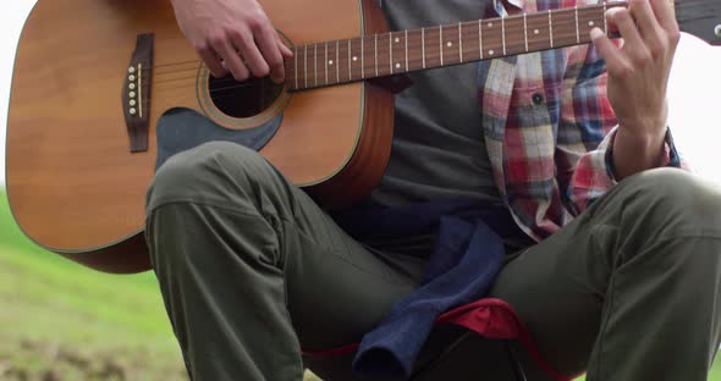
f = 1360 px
Size-wise, of the fret at [344, 61] and the guitar bridge, the bigger one is the guitar bridge.
At full length, the guitar sound hole measures close to 0.09 meters.
